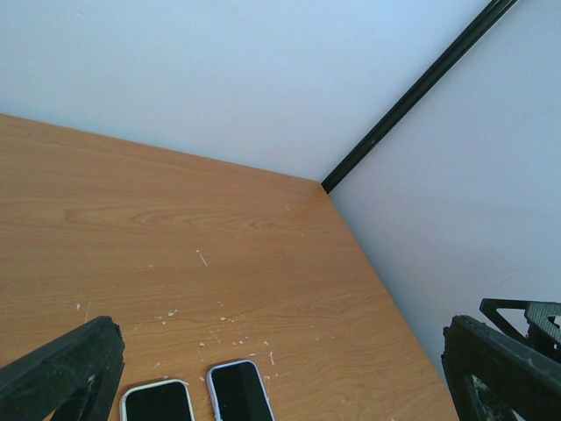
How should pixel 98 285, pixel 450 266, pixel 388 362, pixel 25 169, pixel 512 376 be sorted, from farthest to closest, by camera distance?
pixel 450 266
pixel 388 362
pixel 25 169
pixel 98 285
pixel 512 376

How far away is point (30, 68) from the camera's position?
0.507 meters

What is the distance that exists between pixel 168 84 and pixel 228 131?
174 mm

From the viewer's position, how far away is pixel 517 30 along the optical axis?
0.726 metres

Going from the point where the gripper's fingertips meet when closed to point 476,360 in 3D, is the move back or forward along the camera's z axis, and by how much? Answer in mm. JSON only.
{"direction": "back", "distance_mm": 17}

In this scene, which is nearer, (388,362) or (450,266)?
(388,362)

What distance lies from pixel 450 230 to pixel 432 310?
0.193 m

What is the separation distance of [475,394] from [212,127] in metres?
0.712

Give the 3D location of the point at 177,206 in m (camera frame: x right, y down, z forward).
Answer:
(-0.180, -0.009, 0.618)

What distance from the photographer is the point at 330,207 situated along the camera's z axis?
965 mm

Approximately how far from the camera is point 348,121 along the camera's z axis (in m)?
0.887

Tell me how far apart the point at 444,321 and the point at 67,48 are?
90.0cm

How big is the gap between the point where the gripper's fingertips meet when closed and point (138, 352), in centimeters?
38.9

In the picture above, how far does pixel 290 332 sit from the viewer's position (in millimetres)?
578

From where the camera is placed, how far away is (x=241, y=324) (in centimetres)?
53.1

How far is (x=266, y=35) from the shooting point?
0.610 m

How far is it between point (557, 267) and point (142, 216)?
76.4 centimetres

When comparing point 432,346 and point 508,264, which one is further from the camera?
point 432,346

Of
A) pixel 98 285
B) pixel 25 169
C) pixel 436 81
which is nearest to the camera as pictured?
pixel 98 285

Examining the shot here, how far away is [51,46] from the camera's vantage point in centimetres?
49.5

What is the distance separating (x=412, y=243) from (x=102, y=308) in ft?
2.326

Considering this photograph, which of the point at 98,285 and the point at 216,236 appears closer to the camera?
the point at 98,285

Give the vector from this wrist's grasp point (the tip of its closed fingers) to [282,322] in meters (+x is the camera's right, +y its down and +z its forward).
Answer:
(0.007, 0.153, 0.487)

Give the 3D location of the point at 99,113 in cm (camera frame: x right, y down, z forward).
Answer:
(-31.7, -17.4, 60.5)

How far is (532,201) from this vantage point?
0.683m

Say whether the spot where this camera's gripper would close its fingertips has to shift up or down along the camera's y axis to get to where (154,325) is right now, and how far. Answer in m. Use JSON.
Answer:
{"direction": "down", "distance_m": 0.116}

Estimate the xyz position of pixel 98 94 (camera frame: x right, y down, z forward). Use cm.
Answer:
(-30.4, -19.9, 57.7)
